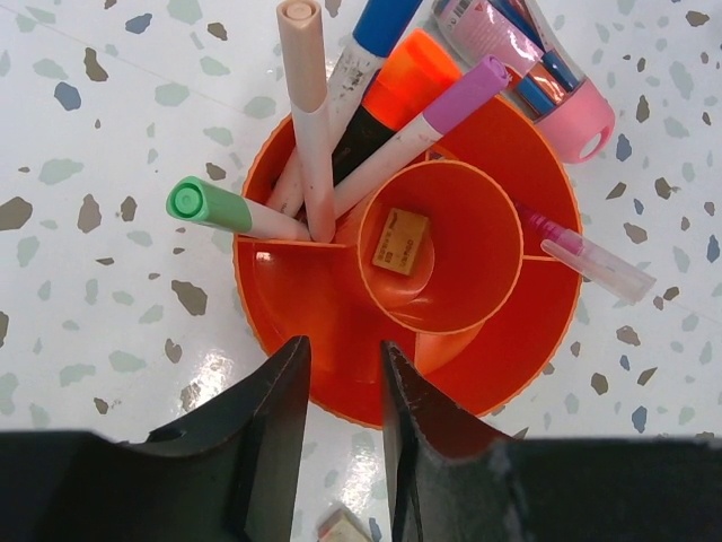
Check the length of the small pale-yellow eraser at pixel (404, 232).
approx. 3.2 centimetres
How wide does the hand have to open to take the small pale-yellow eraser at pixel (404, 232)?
approx. 2.1 centimetres
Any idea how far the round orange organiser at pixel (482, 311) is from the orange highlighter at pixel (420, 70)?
approx. 9.1 centimetres
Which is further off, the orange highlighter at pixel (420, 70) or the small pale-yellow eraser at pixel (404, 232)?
the small pale-yellow eraser
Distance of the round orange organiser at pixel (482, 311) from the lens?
approx. 16.5 centimetres
